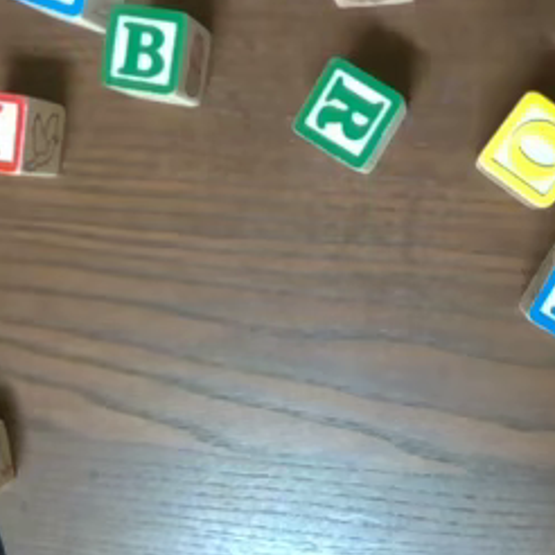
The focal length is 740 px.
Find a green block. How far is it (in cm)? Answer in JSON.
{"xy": [355, 109], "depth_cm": 25.6}
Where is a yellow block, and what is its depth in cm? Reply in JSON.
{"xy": [540, 147], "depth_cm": 24.6}
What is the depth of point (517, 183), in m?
0.249
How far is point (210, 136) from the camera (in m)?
0.296
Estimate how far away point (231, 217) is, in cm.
29.8
